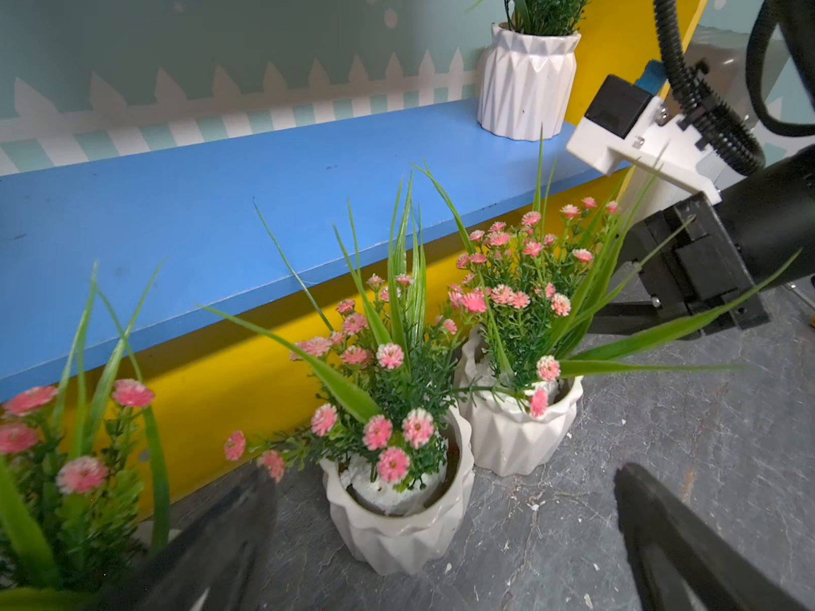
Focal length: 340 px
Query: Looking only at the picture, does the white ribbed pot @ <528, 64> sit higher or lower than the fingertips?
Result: Higher
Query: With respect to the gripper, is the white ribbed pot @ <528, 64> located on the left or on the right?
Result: Right
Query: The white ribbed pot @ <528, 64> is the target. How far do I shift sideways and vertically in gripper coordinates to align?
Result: Right 76 millimetres and up 123 millimetres
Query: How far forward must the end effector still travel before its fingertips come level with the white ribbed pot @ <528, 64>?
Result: About 295 millimetres
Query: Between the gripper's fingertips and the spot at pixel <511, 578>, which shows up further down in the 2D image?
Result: The spot at pixel <511, 578>
